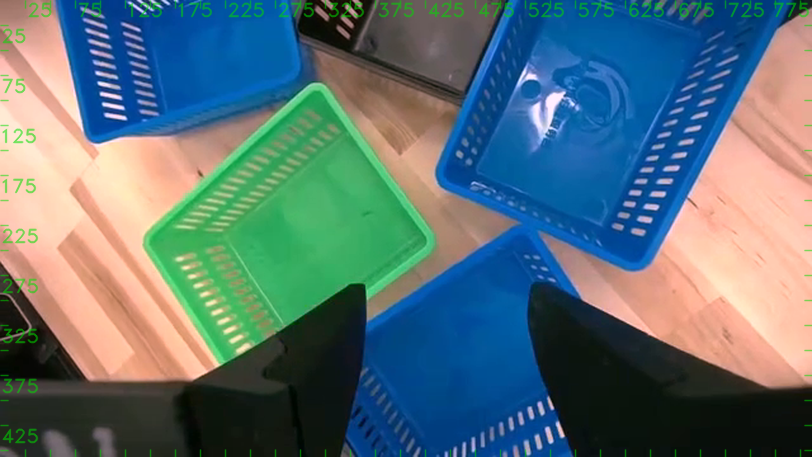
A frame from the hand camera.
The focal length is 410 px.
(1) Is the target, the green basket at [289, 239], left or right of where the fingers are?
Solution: left
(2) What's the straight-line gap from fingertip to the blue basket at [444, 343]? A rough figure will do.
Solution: approx. 177 mm
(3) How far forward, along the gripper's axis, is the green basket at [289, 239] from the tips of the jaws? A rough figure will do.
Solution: approx. 181 mm
